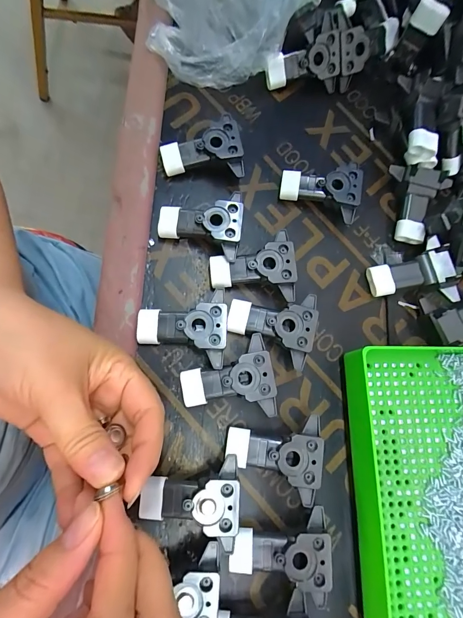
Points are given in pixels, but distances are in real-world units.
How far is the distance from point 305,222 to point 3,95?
1.362 m

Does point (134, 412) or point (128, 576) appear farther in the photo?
point (134, 412)

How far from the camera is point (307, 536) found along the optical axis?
204 millimetres

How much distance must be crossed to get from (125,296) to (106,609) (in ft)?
0.566

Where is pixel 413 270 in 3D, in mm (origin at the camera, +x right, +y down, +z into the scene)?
(152, -32, 263)

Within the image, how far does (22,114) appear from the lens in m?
1.109

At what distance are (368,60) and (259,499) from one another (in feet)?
1.326

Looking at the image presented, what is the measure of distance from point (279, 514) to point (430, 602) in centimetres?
11.6

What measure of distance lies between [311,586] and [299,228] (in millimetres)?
259

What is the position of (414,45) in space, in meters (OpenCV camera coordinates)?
(0.170, -0.245, 0.293)

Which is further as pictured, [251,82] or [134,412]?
[251,82]

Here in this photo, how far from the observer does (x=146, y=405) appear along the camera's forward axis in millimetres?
172

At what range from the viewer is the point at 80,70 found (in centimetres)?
112.2

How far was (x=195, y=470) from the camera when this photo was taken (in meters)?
0.226

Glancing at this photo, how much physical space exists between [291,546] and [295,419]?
7.9cm

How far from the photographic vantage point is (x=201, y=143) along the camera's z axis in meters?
0.256

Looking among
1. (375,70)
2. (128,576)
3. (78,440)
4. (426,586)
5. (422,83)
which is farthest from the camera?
(375,70)

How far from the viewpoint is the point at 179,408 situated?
234 millimetres

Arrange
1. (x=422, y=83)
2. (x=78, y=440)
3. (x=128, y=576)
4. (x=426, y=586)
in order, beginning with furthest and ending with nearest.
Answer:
(x=422, y=83), (x=426, y=586), (x=78, y=440), (x=128, y=576)

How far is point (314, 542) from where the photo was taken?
0.670 ft

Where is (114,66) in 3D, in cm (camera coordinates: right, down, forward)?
(-40.6, -83.9, 108.9)

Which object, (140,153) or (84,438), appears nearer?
(84,438)

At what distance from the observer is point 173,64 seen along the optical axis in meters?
0.264
